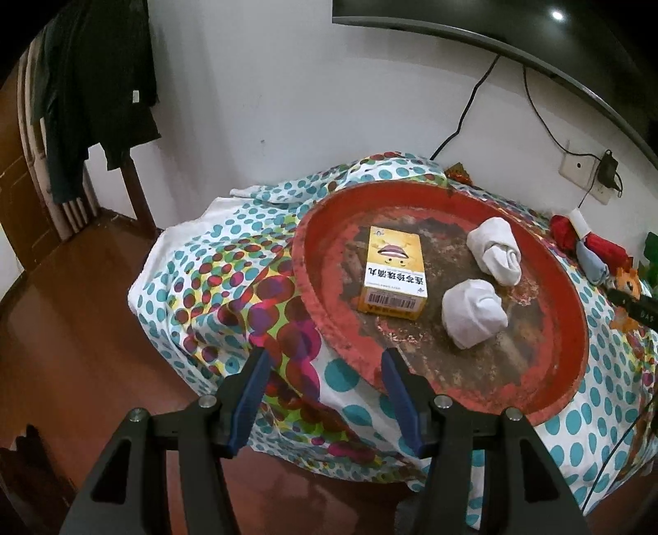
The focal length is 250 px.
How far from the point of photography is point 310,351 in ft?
0.588

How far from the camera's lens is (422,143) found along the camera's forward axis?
450mm

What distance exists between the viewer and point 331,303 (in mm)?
210

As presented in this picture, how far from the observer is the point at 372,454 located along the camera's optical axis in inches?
9.67

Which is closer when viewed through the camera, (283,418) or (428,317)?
(428,317)

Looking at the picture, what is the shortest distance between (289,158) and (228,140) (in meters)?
0.226

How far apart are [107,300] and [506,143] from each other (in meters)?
1.642

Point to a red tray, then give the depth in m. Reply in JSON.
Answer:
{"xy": [325, 325], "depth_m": 0.148}

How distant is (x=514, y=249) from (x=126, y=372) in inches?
46.02

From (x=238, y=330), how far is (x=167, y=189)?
1.025 meters

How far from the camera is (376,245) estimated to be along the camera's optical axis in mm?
220

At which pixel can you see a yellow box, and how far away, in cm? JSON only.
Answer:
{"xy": [393, 274], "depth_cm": 19.5}

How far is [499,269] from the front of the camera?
213mm

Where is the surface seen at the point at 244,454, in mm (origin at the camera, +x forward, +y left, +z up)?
(586, 232, -495)

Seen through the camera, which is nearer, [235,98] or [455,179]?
[455,179]

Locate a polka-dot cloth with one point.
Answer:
(230, 296)

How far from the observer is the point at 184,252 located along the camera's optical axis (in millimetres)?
433

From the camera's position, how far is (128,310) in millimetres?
912

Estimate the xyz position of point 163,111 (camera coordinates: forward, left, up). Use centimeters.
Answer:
(64.3, 61.2, 65.4)
